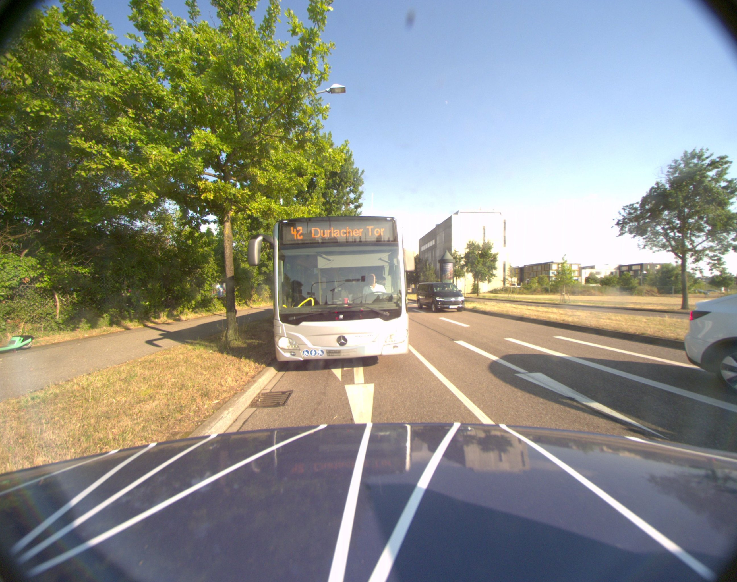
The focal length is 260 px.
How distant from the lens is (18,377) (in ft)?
14.9

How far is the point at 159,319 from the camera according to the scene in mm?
10850

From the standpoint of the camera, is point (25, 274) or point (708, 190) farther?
point (708, 190)

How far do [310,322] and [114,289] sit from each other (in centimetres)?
894

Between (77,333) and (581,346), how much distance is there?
566 inches

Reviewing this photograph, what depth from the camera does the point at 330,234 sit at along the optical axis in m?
4.72

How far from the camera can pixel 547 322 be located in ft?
33.9

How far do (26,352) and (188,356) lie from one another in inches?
136

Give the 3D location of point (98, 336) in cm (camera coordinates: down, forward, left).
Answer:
(131, 790, 828)

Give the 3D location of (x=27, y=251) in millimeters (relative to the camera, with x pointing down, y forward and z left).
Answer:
(-1101, 6755, 8934)

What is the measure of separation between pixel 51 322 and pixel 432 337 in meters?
10.9

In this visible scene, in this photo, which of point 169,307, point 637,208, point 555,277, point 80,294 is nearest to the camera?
point 80,294

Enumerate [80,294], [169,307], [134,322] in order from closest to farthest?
[80,294], [134,322], [169,307]

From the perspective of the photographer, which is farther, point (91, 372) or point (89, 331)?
point (89, 331)

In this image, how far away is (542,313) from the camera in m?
13.7

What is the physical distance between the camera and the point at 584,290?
194ft

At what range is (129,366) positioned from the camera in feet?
17.5

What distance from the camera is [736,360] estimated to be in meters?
3.36

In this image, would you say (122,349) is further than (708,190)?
No

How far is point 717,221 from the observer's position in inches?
607

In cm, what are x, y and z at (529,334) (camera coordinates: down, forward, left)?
(138, 876, -539)

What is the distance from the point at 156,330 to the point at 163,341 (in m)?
2.45

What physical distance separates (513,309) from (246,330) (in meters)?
14.8
